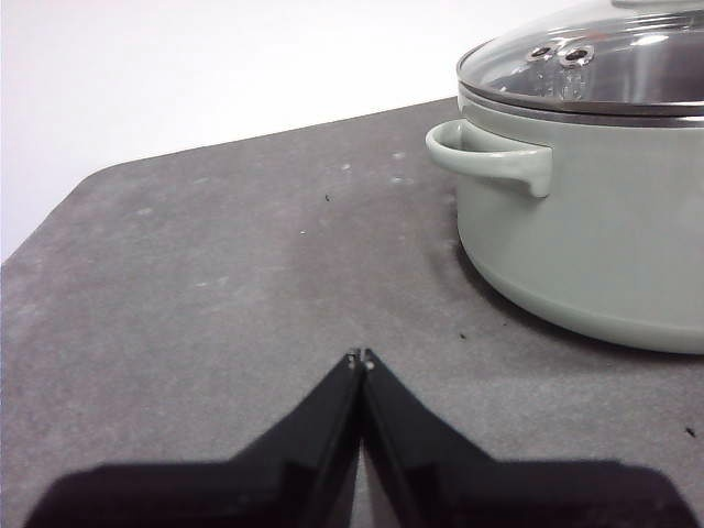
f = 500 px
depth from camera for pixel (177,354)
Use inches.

around 13.3 in

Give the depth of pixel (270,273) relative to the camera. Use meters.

around 0.409 m

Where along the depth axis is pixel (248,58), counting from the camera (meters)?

around 0.703 m

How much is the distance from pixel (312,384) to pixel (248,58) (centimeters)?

around 56.0 cm

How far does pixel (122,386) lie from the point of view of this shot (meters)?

around 0.320 m

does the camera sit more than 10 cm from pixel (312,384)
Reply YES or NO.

YES

